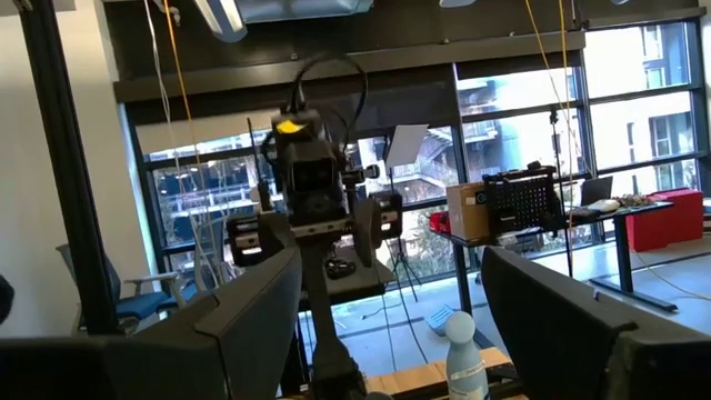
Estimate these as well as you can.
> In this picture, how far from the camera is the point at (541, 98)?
12.7 ft
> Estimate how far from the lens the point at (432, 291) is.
12.0 ft
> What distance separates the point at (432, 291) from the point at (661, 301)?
6.0 ft
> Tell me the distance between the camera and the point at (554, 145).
12.0 ft
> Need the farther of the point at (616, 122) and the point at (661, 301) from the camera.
the point at (616, 122)
